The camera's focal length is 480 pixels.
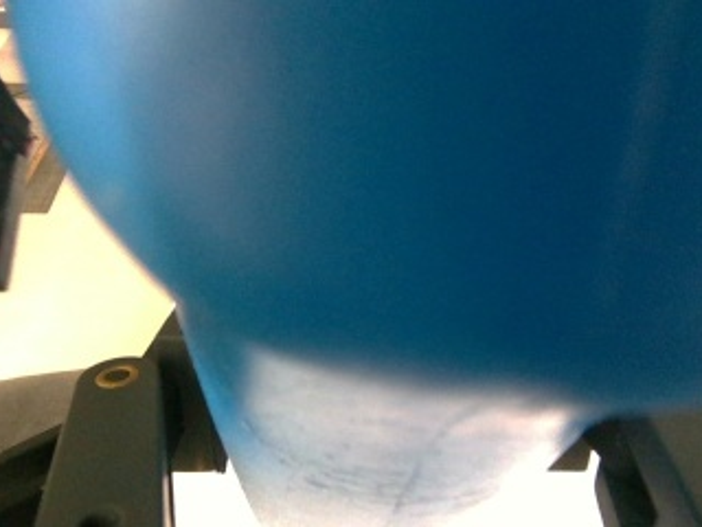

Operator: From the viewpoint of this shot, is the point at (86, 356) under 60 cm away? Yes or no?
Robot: no
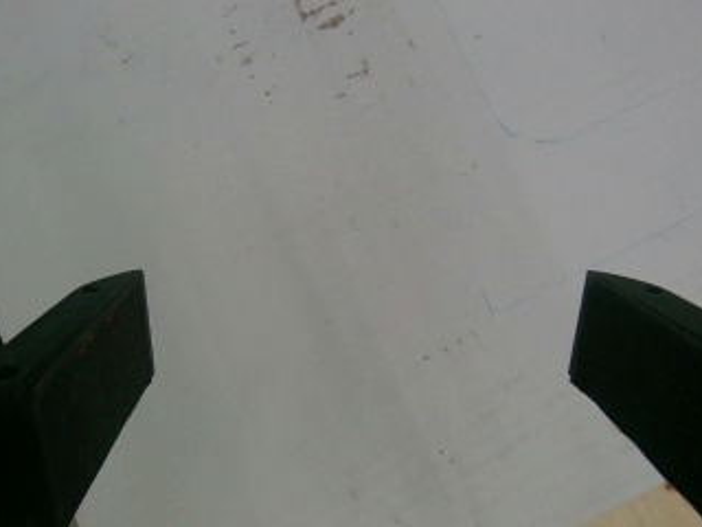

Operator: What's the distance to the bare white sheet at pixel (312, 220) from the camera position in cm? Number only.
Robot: 26.4
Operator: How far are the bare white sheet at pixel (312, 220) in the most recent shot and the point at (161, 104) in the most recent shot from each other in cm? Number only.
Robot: 10.8
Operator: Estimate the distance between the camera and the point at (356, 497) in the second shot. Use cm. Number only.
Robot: 25.5
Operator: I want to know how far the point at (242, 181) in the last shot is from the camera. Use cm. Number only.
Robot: 26.2
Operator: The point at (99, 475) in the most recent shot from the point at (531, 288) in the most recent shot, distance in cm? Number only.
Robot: 25.5
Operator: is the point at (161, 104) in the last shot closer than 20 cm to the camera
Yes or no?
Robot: no
